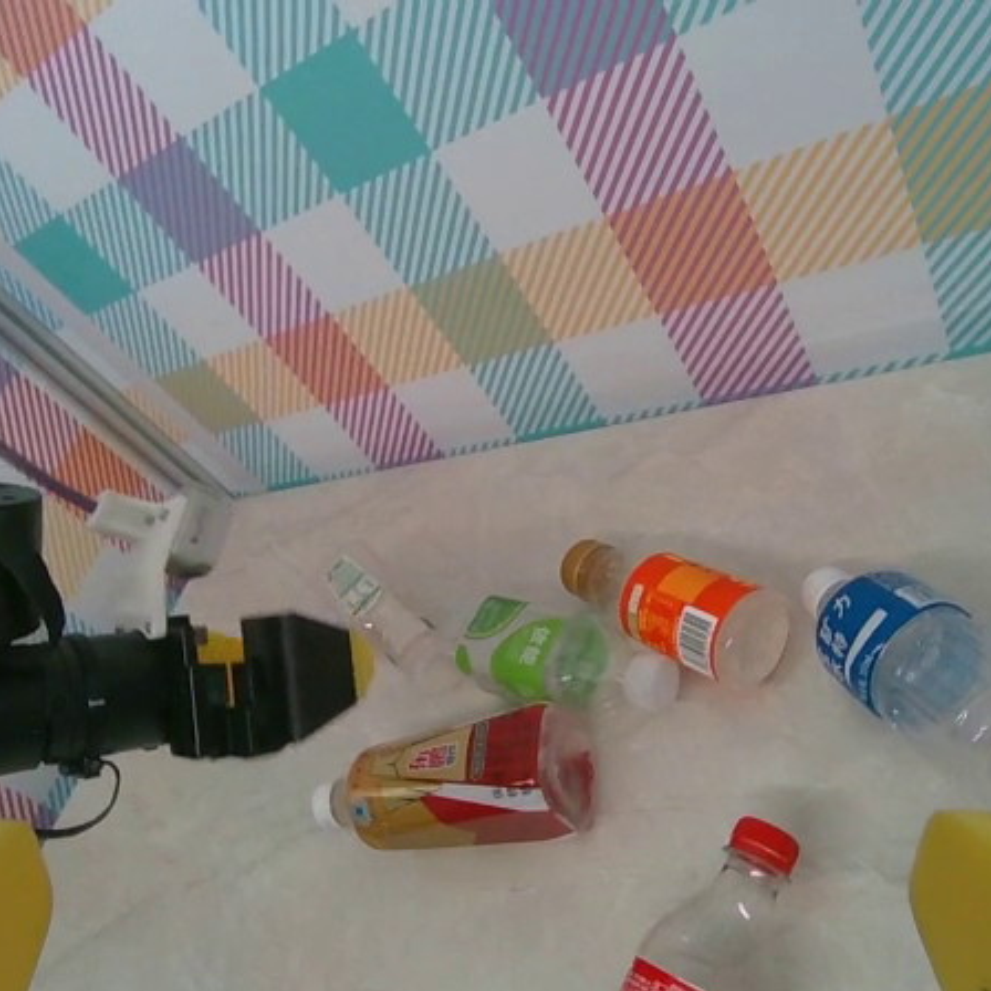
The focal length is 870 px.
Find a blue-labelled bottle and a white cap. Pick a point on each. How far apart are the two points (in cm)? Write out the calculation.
Blue-labelled bottle: pixel (903, 647), depth ≈ 40.1 cm
White cap: pixel (653, 675), depth ≈ 48.8 cm
Gap in the image plane ≈ 10.1 cm
Depth gap = 48.8 - 40.1 = 8.7 cm
Distance = √(gap in the image plane² + depth gap²) = √(10.1² + 8.7²) = 13.3 cm
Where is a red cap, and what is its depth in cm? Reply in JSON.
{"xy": [755, 839], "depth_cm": 39.8}
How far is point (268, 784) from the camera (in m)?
0.669
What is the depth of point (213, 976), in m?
0.580
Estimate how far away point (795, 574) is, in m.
0.526
